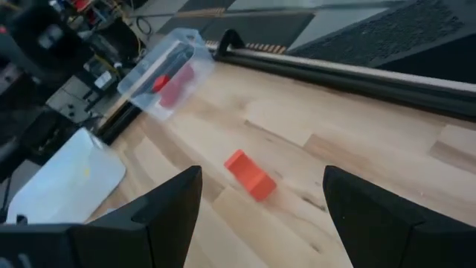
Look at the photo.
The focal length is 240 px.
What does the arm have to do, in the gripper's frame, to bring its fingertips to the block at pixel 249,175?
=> left: 0.1 centimetres, down: 9.7 centimetres and forward: 16.8 centimetres
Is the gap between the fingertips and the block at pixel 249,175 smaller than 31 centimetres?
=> yes
